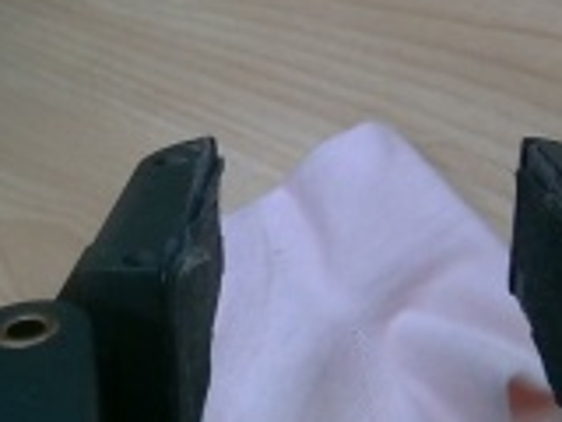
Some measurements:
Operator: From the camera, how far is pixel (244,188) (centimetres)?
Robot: 21.2
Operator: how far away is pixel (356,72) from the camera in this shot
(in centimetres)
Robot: 22.4
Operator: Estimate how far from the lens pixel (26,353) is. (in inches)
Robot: 2.6
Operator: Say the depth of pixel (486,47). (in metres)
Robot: 0.216
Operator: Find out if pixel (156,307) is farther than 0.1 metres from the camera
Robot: No.
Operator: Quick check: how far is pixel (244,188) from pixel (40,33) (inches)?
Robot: 4.6
